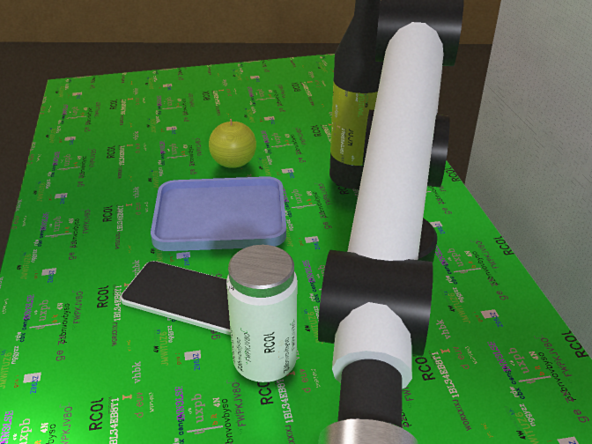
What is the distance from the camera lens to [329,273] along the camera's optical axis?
1.707 ft

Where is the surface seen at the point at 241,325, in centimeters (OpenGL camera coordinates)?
(-5.1, -9.7, -60.1)

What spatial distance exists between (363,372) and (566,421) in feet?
0.87

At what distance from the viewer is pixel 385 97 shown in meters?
0.64

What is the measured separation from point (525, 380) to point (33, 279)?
568 millimetres

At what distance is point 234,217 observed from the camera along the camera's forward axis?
2.837 feet

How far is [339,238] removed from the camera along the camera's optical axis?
0.83 metres

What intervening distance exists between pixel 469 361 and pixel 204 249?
1.131 feet

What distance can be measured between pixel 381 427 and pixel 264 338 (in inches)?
7.76

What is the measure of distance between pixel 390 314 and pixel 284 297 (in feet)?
0.38

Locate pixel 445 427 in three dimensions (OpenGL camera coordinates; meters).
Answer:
(0.140, -0.193, -0.612)

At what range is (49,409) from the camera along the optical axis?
0.62 meters

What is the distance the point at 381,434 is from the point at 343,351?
0.262ft

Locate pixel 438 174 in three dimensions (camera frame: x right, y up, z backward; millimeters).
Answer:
(150, 50, -688)

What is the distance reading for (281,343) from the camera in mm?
616

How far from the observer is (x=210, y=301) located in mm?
729

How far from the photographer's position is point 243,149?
93.0 centimetres

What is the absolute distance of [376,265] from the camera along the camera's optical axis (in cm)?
52.6
